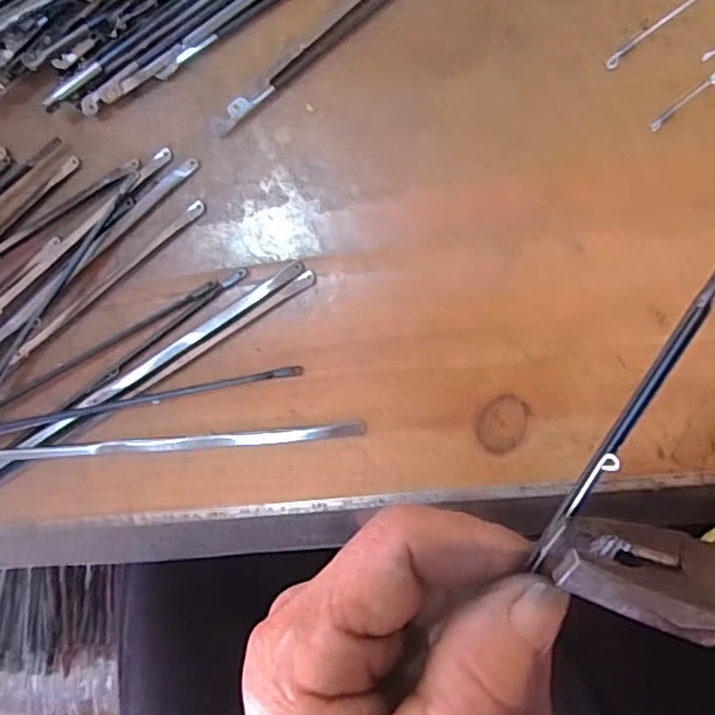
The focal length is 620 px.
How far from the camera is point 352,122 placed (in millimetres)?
221

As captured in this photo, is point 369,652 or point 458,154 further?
point 458,154

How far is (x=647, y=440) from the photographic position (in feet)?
0.717

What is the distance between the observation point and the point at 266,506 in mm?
236

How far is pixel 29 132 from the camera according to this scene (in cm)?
23.7

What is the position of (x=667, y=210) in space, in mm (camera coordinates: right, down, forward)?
(104, -50, 210)

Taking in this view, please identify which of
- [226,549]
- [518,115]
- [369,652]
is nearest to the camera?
[369,652]

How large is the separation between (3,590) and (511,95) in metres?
0.805

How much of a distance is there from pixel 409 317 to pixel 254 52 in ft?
0.380

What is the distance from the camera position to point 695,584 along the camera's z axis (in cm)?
14.4

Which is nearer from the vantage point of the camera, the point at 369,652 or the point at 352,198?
the point at 369,652

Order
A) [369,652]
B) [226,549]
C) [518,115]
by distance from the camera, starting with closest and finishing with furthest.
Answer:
[369,652] < [518,115] < [226,549]

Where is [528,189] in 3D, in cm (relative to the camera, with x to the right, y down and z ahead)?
(6.0, -5.9, 21.6)

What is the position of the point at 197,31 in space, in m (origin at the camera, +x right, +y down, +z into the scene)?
(-0.060, -0.122, 0.219)

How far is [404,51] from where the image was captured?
21.7cm

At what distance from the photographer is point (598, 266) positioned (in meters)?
0.215

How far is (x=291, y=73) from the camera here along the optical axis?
0.221 metres

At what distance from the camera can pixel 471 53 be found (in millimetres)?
214

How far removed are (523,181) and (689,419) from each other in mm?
97

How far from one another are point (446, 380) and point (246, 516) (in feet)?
0.292

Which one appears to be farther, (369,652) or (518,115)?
(518,115)

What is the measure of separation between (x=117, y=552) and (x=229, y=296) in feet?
0.353

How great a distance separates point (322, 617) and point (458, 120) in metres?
0.164
